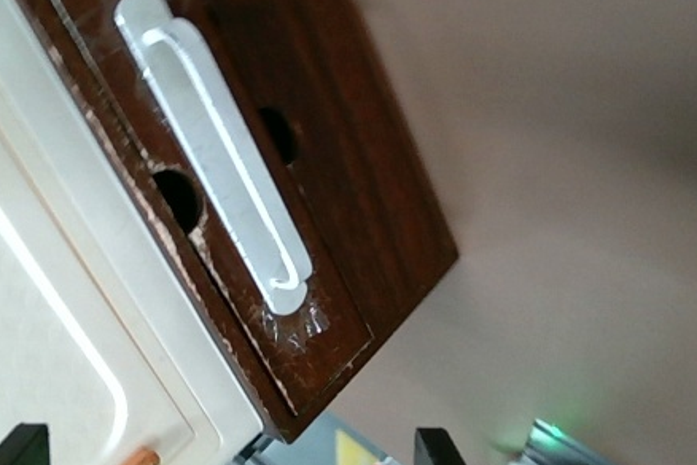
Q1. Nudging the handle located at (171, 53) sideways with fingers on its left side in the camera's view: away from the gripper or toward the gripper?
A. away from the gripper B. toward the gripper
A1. B. toward the gripper

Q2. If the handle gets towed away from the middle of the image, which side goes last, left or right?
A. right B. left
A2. A. right

